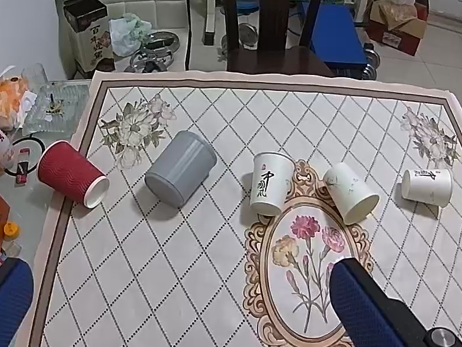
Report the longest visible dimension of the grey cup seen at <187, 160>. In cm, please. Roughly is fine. It comes to about 12 cm.
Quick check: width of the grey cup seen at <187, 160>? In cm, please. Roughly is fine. Best guess: 8 cm.
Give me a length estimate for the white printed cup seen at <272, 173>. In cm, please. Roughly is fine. It's 10 cm long.
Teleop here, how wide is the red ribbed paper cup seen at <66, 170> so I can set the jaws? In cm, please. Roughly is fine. roughly 7 cm
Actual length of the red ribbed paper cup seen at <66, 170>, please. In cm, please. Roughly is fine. Estimated 13 cm.
